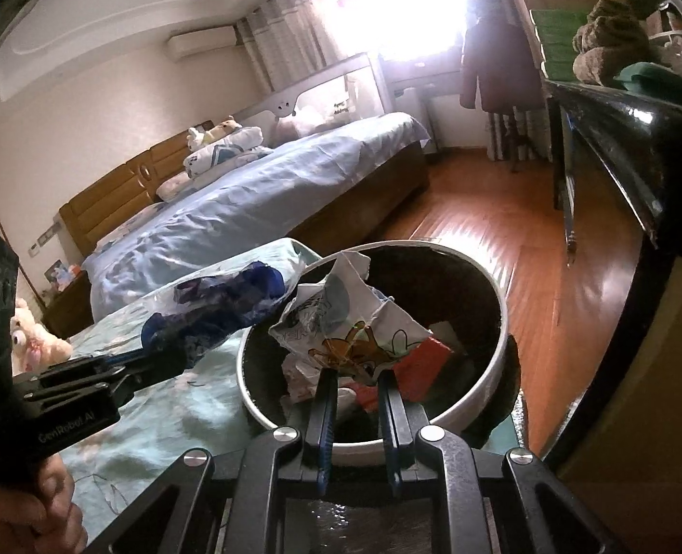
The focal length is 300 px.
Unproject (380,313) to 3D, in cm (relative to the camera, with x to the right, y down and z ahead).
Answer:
(1.5, 1.4, 11.3)

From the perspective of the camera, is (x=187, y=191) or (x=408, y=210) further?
(x=187, y=191)

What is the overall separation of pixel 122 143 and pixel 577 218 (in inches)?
121.49

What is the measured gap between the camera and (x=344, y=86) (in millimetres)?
1699

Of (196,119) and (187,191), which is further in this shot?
(196,119)

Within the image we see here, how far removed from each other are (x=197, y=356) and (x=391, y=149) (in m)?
1.422

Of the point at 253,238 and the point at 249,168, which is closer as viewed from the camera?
the point at 253,238

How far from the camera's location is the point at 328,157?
1.087m

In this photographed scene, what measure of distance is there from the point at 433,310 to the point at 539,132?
2.165 meters

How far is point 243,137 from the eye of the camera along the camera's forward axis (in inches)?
68.57

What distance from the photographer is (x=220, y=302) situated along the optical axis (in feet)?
0.490

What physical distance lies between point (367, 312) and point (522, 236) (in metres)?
1.232

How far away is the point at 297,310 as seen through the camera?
12.9cm

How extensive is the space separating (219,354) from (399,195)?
140.9 centimetres

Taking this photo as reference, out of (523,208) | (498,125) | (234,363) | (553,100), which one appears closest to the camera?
(234,363)

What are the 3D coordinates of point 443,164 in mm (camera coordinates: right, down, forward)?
(797, -910, 2142)

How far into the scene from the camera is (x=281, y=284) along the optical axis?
16.0 cm

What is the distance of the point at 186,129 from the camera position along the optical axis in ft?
7.974

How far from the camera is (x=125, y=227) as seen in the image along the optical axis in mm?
1849

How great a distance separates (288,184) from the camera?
0.927 meters

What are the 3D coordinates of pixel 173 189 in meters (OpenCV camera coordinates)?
(-1.455, -0.784, 2.215)

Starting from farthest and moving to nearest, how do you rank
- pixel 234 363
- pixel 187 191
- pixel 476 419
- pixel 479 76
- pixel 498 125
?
1. pixel 187 191
2. pixel 498 125
3. pixel 479 76
4. pixel 234 363
5. pixel 476 419

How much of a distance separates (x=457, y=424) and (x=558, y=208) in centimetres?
110.0
